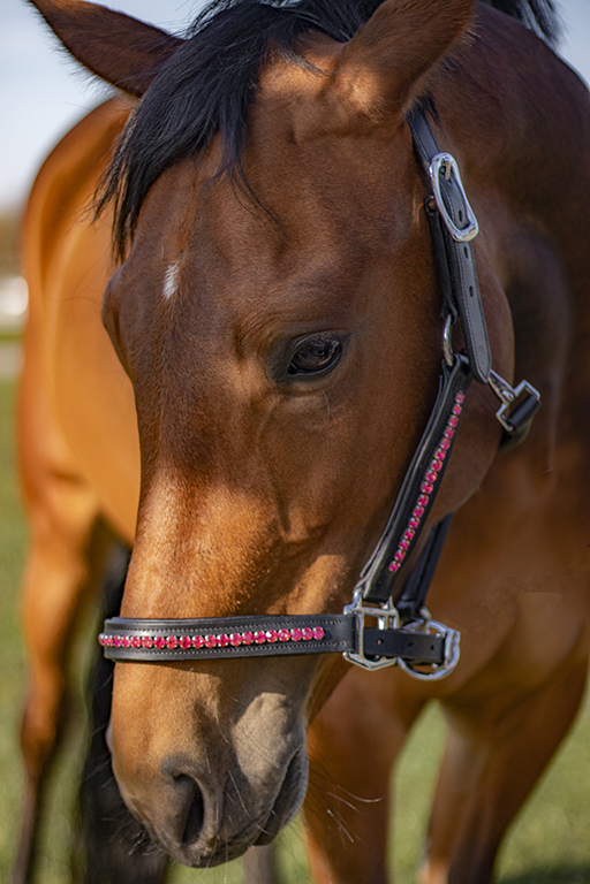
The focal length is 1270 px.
camera to the leather strap seen at (x=262, y=639) distance pls
A) 2.504 meters
B) 0.826 meters
C) 4.361 meters
D) 1.438 meters
B
depth from camera for the metal buckle seen at (x=435, y=177)
A) 0.842 meters
B) 1.189 meters
C) 1.679 meters
A
Depth of the spot at (x=391, y=197) from the viewer?
A) 0.845 meters
B) 0.398 meters
A
i need the depth for the spot at (x=560, y=578)
A) 1.081 meters
B) 0.564 meters
A
Could you estimate how far the spot at (x=315, y=303) is from the camera?
A) 0.799 meters
B) 0.372 meters
A
camera to the spot at (x=415, y=421) distance pls
A) 0.558 meters
B) 1.366 meters
C) 0.873 meters
C
